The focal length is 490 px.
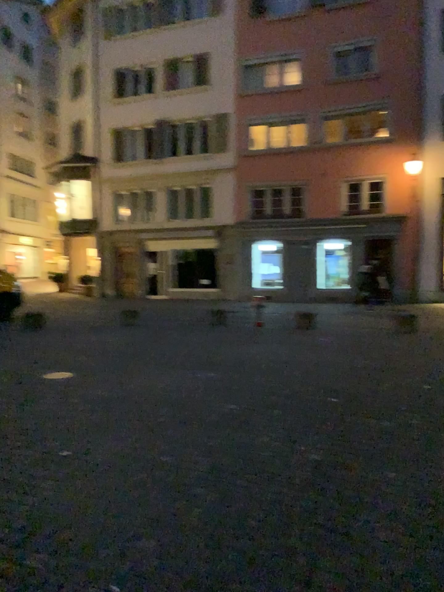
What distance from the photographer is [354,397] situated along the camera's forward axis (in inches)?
180

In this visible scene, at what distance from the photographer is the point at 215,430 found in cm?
384

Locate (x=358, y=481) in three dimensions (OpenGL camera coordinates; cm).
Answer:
(82, -114, -292)

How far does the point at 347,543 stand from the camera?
2285 millimetres

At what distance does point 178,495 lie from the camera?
279 cm

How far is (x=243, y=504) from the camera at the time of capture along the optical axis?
268 cm

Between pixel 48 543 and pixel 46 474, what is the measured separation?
82 cm

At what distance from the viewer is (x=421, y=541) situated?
2270 mm

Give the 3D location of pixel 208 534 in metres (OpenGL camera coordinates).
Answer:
(-0.06, -1.19, -2.39)

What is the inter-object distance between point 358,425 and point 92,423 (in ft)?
7.05

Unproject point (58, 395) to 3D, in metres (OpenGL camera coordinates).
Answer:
(-1.61, -1.05, -4.84)

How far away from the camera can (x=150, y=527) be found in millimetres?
2459

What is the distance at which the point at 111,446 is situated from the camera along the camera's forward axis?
139 inches

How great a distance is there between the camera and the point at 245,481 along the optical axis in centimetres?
296
